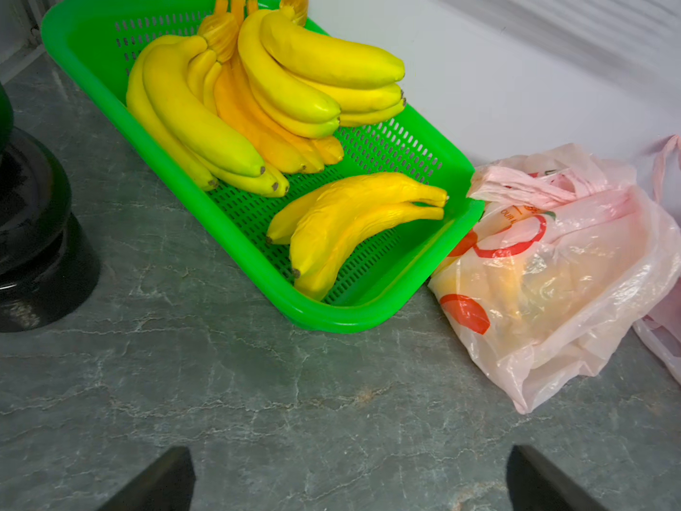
1. Looking at a transparency of this image from the side where it reads correctly, is the bag at <566, 264> to the right or left?
(A) left
(B) right
(B)
2. If someone looks at a mirrored copy of this photo, which side, right or left, should they search for the bag at <566, 264>?
(A) right
(B) left
(B)
